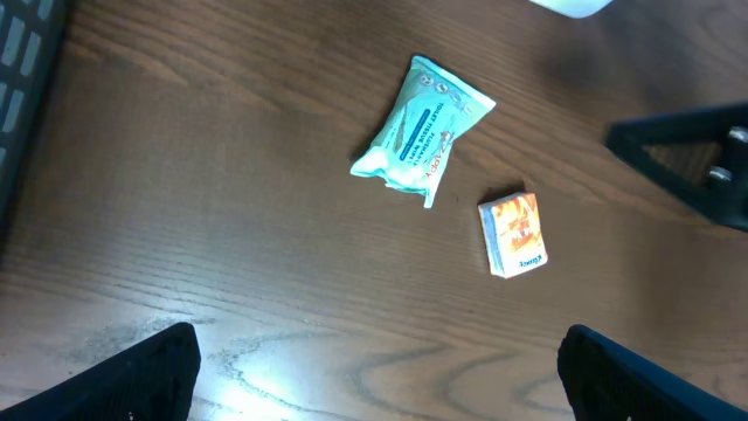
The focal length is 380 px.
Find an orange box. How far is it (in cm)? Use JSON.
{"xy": [510, 216], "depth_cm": 36.2}
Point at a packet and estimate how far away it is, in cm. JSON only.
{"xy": [440, 109], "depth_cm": 32.4}
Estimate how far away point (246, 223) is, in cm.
31.8
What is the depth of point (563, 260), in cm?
42.2
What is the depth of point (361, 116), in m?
0.344
